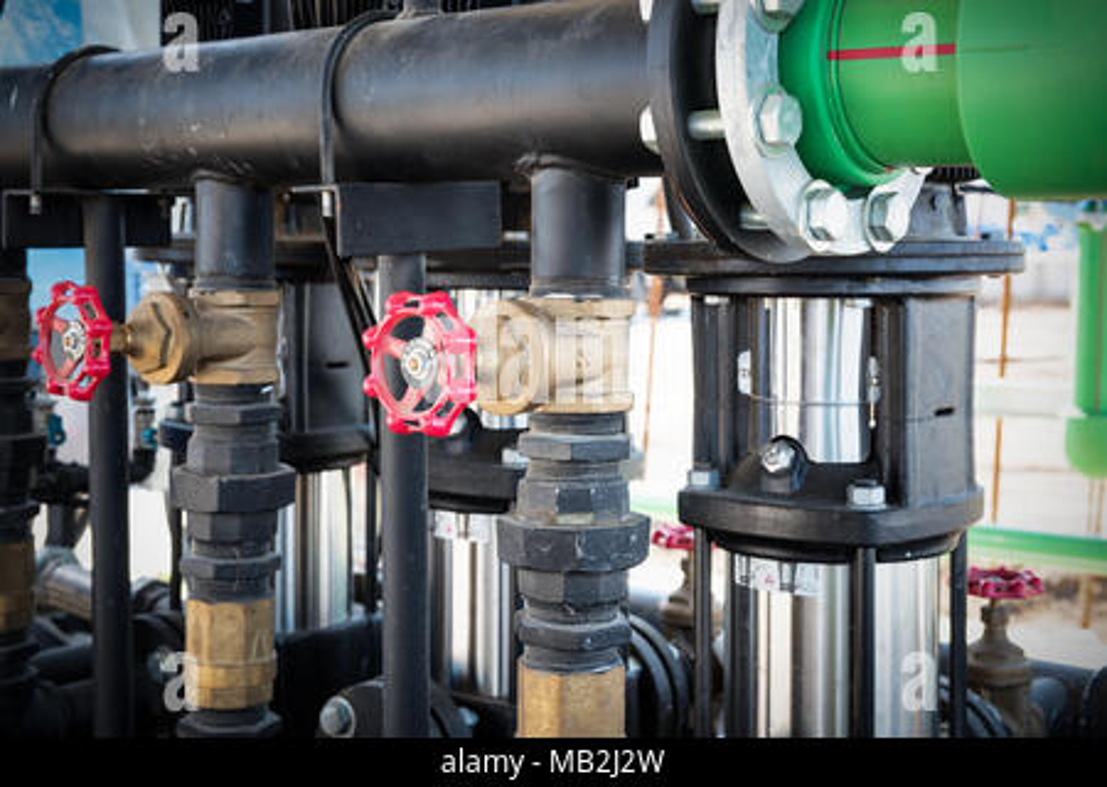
what's the gap in depth from the hex nut at 571,544 to the brass fitting at 202,338
Use cm. Digits only.
Answer: 15.2
what's the gap in depth from the red valve handwheel at 424,365 to the silver metal pipe at 825,648
Use cm. Digits only.
Answer: 21.9
quick q: the spot at 15,500 under 300 centimetres from the cam?
Answer: Yes
Relative to the spot at 549,559, how far back does the spot at 453,493 sit in cm? Digits only.
Answer: 33.7
distance camera the spot at 451,603
Use cm. Digits only.
Answer: 137.5
What is the Euclidean distance between the brass fitting at 202,338 and the hex nut at 571,544 in cm? Digits only.
Answer: 28.1
